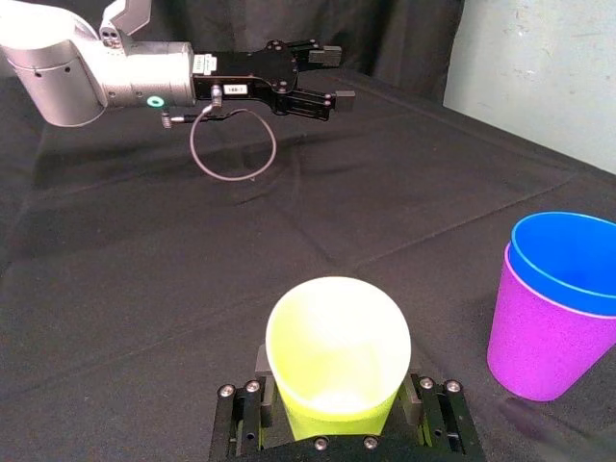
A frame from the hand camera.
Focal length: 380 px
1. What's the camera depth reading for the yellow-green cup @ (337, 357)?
18.4 centimeters
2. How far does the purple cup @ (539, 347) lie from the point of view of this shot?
18.4 centimeters
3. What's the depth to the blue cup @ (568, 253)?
20.7 centimeters
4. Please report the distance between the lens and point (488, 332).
25.2 centimeters
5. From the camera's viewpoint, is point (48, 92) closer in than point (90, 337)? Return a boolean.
false
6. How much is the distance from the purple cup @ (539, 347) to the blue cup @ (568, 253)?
5.9 centimeters
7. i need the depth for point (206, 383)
23.0 centimeters
